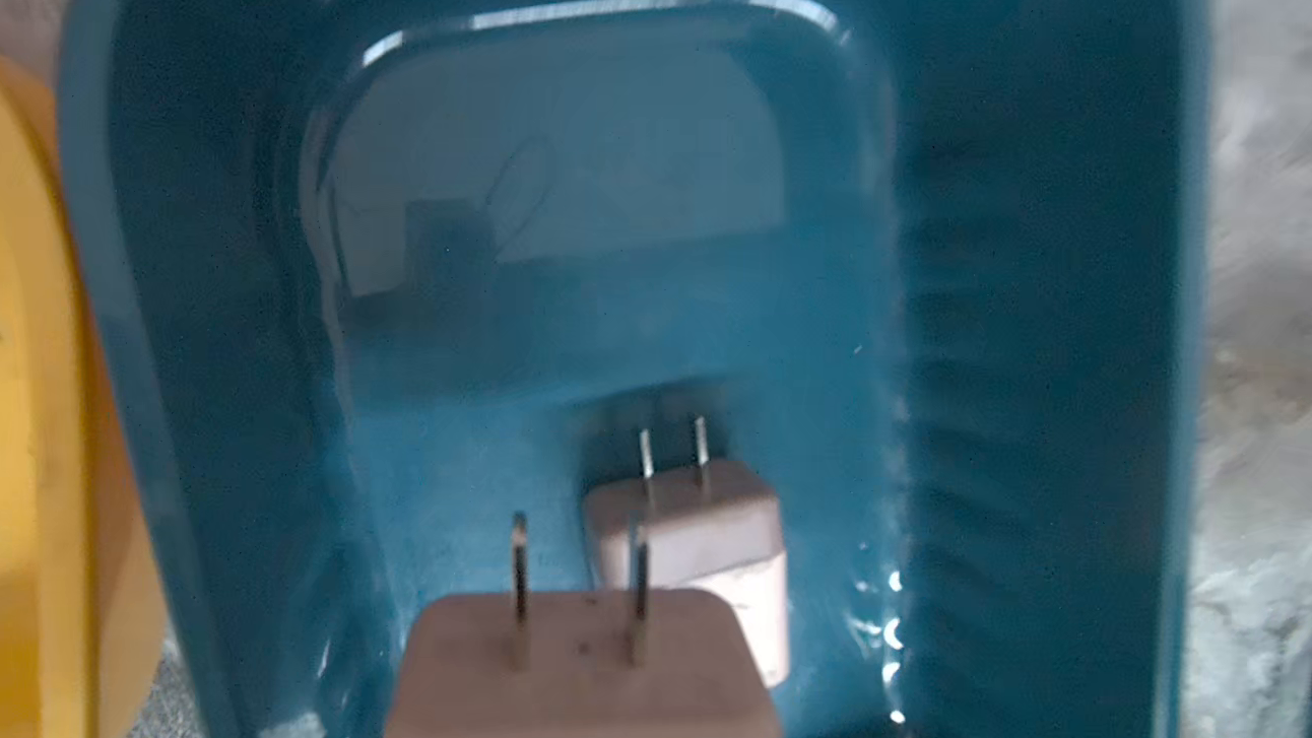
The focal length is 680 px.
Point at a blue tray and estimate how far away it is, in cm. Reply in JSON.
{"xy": [607, 98], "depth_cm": 15.4}
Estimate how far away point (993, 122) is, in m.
0.138
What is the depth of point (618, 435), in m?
0.166
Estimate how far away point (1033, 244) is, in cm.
13.4
